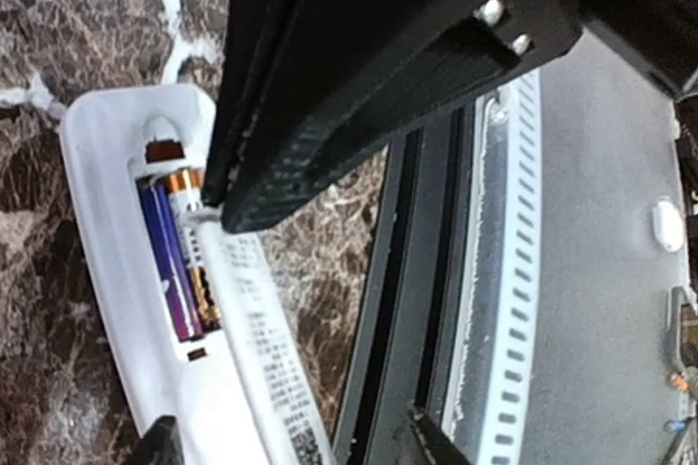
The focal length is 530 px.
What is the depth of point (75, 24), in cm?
16.1
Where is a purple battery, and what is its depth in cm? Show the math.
Location: (157, 213)
Edge pixels: (150, 185), (190, 340)
Apparent size = sqrt((190 - 150)**2 + (340 - 185)**2) = 160 px
True size ~ 4.3 cm
Depth = focal length * true size / apparent size = 530 * 4.3 / 160 = 14.2 cm
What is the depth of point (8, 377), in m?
0.121
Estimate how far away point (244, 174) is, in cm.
9.1
